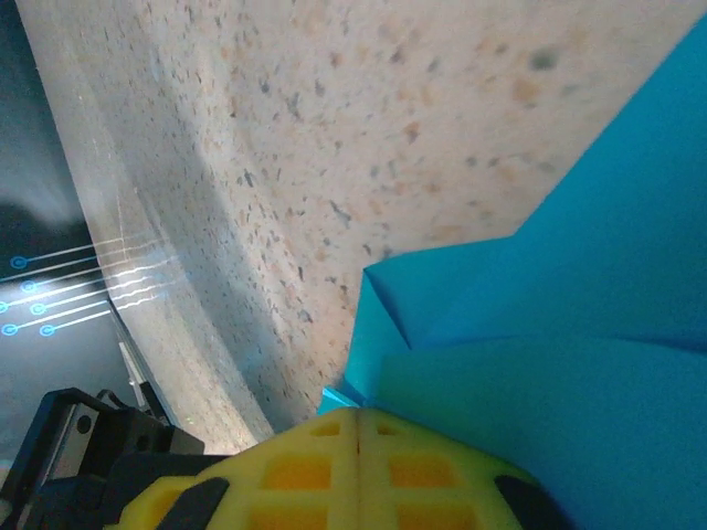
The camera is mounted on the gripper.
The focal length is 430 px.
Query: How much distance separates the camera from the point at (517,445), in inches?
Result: 2.5 inches
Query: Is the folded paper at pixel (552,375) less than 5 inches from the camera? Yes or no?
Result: yes
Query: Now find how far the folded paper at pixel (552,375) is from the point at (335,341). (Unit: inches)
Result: 2.1 inches
